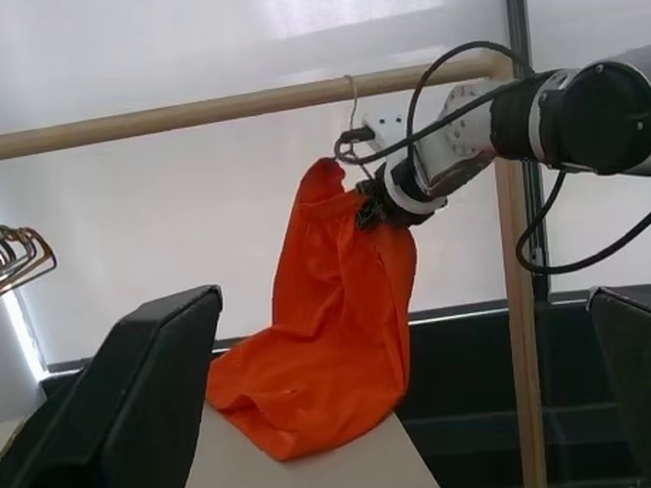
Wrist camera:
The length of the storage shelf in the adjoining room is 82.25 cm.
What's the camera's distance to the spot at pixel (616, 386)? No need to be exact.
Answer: 10 centimetres
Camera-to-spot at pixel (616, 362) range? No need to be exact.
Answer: 9 centimetres
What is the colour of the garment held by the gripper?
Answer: Bright orange-red
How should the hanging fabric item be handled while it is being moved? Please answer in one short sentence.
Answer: It should be gripped gently and kept clear of the cables so that it does not snag or tear.
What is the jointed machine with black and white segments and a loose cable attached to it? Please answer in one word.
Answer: Robot
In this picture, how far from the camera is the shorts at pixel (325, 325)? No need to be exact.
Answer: 67 centimetres
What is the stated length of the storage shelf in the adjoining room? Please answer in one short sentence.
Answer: The storage shelf is 82.25 cm long.
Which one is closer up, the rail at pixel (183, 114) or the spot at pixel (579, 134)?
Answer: the spot at pixel (579, 134)
